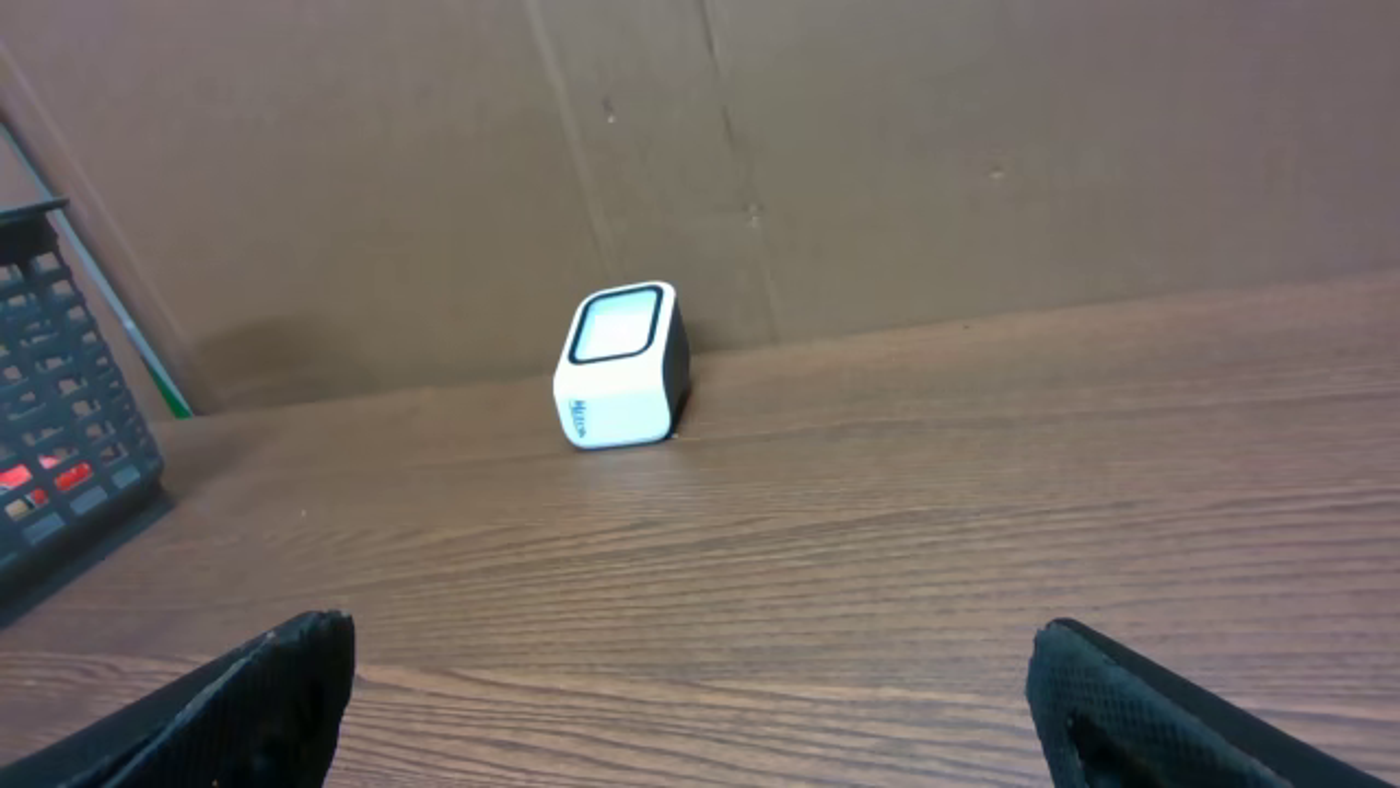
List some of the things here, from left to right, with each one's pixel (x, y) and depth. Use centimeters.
1. gray plastic basket: [77, 454], 57.9 cm
2. white box: [622, 373], 52.2 cm

